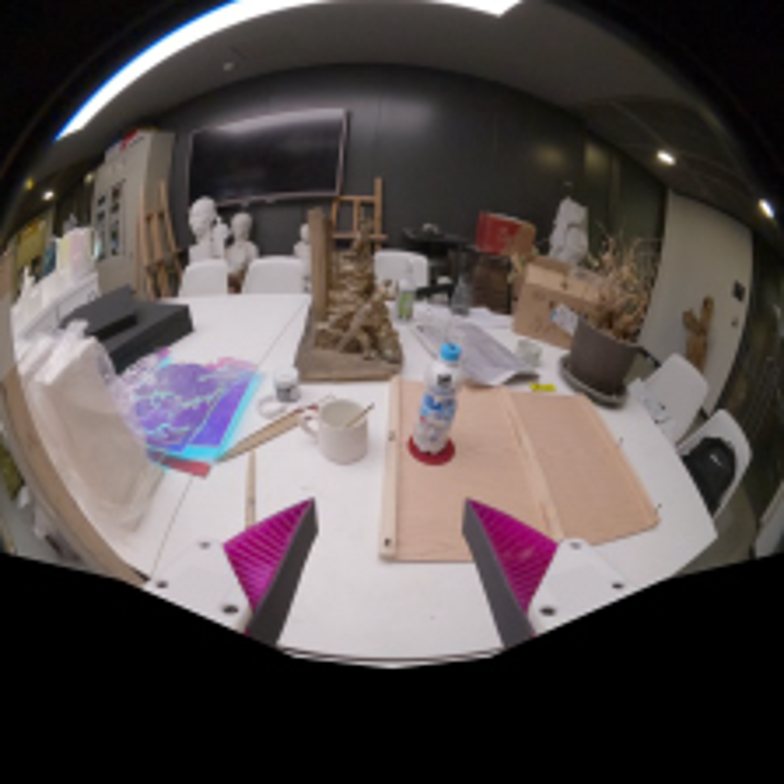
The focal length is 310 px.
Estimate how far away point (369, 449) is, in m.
0.555
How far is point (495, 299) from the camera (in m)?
2.343
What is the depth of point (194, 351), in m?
0.795
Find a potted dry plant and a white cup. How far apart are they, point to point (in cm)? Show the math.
Potted dry plant: at (624, 274), depth ≈ 69.2 cm
White cup: at (341, 446), depth ≈ 49.7 cm
Difference in the image plane ≈ 92.7 cm
Depth difference = 69.2 - 49.7 = 19.5 cm
Distance = √(difference in the image plane² + depth difference²) = √(92.7² + 19.5²) = 94.7 cm
